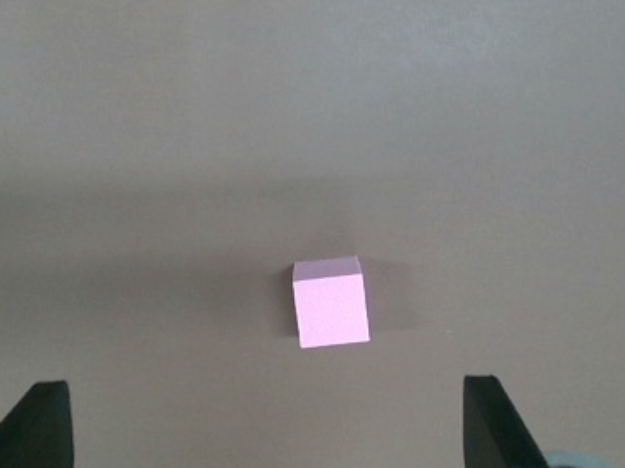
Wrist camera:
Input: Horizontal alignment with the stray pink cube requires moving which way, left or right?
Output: right
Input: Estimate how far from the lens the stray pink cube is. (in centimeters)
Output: 57.2 centimetres
